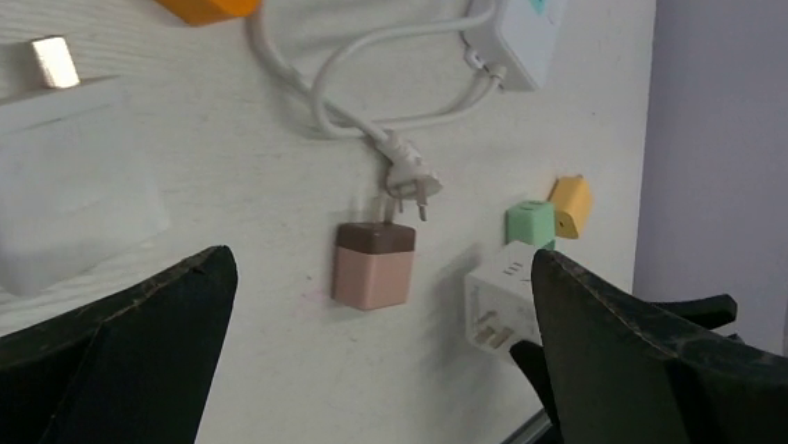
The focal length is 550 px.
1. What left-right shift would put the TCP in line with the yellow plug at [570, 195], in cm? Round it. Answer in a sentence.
The sideways correction needed to align the end effector with the yellow plug at [570, 195] is 16cm right.
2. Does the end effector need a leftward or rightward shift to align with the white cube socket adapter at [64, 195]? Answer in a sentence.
To grasp the white cube socket adapter at [64, 195], the jaws have to slide left.
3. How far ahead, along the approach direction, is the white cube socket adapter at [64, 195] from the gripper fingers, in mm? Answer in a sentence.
Depth-wise, along the approach, the white cube socket adapter at [64, 195] lies in front of the fingers by 25mm.
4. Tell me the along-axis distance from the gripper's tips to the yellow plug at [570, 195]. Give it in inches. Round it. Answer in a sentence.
The yellow plug at [570, 195] lies ahead of the gripper tips, along the gripper axis, by 9in.
